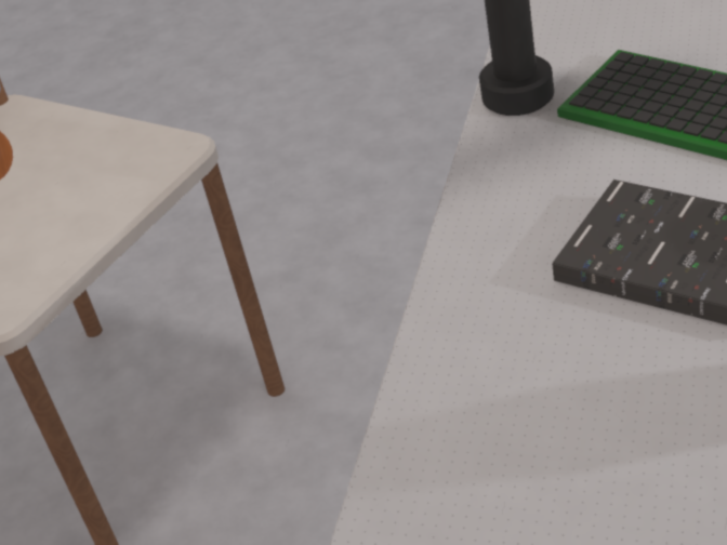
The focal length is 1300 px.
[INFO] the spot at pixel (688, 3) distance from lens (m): 1.52
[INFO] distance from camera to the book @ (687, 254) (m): 1.14
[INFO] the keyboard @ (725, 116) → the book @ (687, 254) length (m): 0.23
